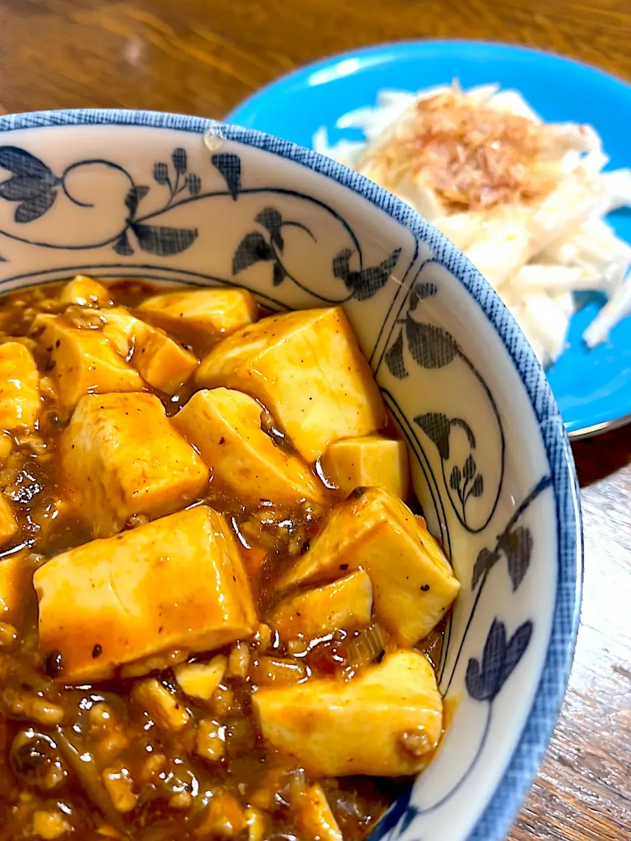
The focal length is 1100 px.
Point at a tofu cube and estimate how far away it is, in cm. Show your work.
Position in the image: (144, 594)
Endpoints: (41, 627), (242, 566)
Apparent span = √((242 − 41)² + (627 − 566)²) = 210 px
Actual span ≈ 3.0 cm
Depth = focal length × actual span ÷ apparent span = 1100 × 3.0 ÷ 210 = 15.7 cm
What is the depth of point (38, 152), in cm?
18.2
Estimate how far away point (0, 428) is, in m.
0.177
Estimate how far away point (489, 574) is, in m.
0.155
